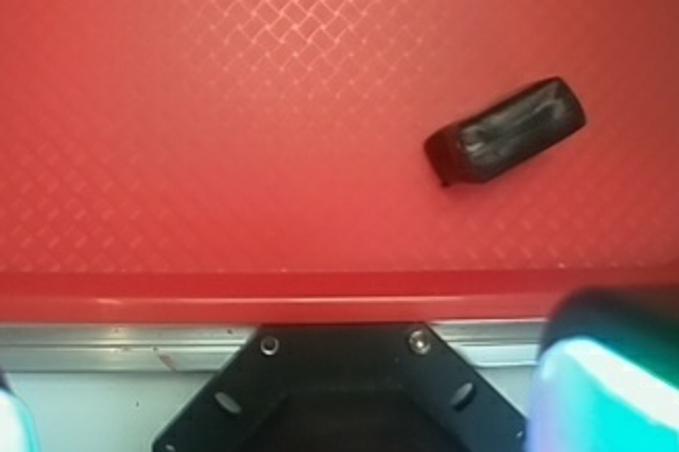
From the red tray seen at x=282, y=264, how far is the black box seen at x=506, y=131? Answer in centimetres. That's roughly 10.4 cm.
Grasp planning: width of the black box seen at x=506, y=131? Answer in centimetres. Best guess: 2.4 cm.
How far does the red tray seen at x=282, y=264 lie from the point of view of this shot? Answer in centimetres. I'd say 28.4 cm.
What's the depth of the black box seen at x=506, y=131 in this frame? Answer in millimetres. I'd say 253 mm.
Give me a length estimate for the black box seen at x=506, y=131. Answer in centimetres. Approximately 6.1 cm.
